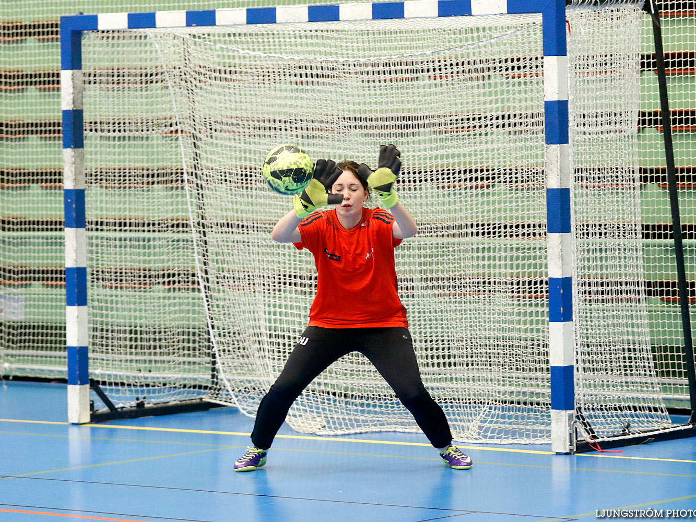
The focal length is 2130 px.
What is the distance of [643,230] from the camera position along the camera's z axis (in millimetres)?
16176

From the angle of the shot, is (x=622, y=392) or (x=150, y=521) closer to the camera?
(x=150, y=521)

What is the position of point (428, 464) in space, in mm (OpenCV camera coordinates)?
(462, 1161, 12177)

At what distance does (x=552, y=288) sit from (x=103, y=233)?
727cm

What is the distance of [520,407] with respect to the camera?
15.9 metres

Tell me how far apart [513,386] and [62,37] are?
408 centimetres

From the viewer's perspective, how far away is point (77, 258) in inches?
588

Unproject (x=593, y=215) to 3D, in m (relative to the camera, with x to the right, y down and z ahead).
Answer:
(1.57, -0.29, 13.66)

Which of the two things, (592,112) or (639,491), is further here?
(592,112)

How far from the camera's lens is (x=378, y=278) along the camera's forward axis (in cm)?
1168

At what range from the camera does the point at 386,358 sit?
11562mm

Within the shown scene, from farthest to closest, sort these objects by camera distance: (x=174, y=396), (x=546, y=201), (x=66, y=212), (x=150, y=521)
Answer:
(x=174, y=396) → (x=66, y=212) → (x=546, y=201) → (x=150, y=521)

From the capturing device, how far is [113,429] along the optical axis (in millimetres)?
14860

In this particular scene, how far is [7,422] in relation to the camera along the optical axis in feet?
51.6

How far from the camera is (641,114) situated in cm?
1629

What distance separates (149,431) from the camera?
1474cm

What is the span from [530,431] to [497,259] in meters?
1.41

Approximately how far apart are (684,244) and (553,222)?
3.85 meters

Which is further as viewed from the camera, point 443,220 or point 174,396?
point 174,396

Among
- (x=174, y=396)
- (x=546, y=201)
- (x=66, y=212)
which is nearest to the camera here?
(x=546, y=201)

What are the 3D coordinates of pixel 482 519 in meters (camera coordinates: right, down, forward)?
(0.59, 1.13, 9.35)

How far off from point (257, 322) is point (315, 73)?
1.91 meters

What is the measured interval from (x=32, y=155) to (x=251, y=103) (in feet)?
18.6
